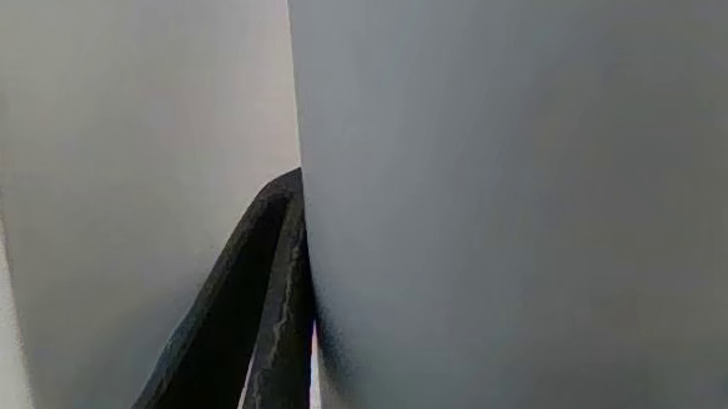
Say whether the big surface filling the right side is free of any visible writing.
Yes, no writing visible
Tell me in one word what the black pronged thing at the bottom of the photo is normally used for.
Gripping
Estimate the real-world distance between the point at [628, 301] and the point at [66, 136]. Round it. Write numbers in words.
eight centimetres
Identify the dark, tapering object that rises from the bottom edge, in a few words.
A black gripper finger
